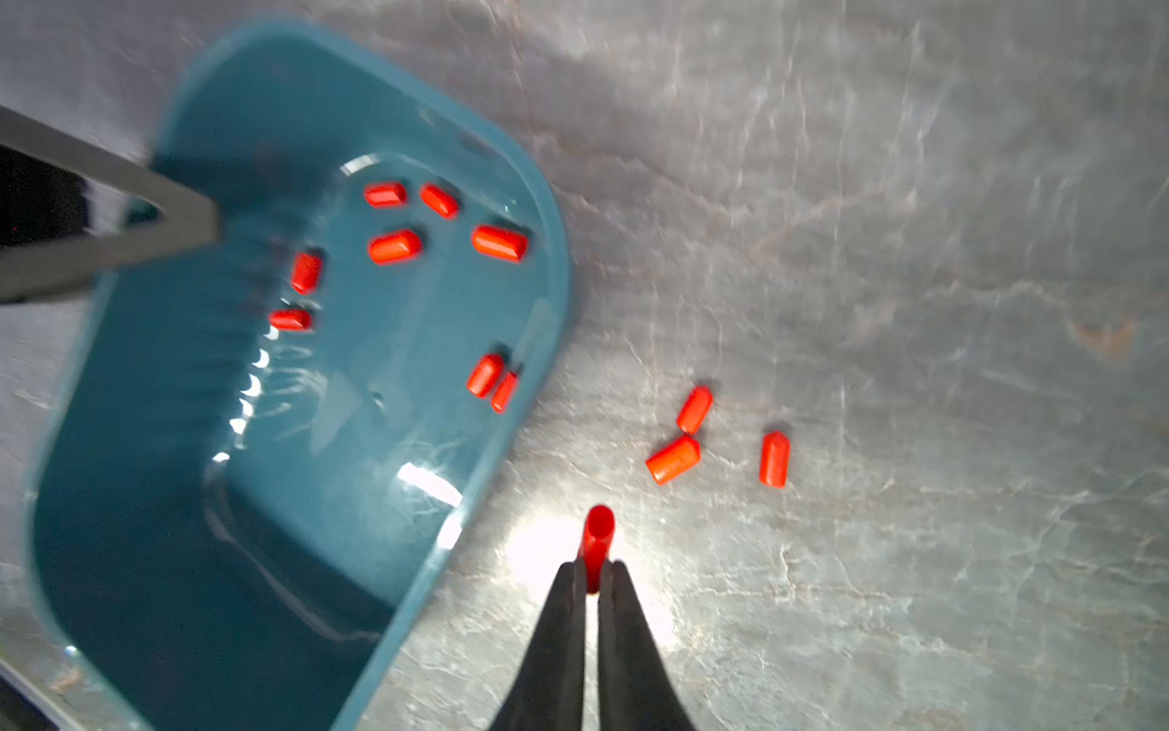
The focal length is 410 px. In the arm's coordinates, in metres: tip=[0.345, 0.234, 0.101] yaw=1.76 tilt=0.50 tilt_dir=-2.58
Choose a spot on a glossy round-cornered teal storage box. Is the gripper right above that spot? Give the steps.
Glossy round-cornered teal storage box: pixel (262, 478)
Going straight down, the gripper lands at: (587, 591)
Gap right in the image ≈ -0.192 m
Gap up in the image ≈ -0.009 m (measured in the arm's xy plane; from this camera angle, the point appears above the landing spot)
Image right, in the arm's axes = (cos(yaw), sin(yaw)) = (cos(1.76), sin(1.76)) = (-0.188, 0.982)
Image up, in the arm's axes = (-sin(yaw), cos(yaw)) = (-0.982, -0.188)
Move = gap right × image right + gap up × image up = -0.192 × (-0.188, 0.982) + (-0.009) × (-0.982, -0.188) = (0.045, -0.187) m
Target = tip + move = (0.345, 0.234) + (0.045, -0.187) = (0.390, 0.047) m
Distance to move = √(0.045² + (-0.187)²) = 0.192 m
Lined up (within 0.02 m)? 0.192 ≥ 0.02, so no
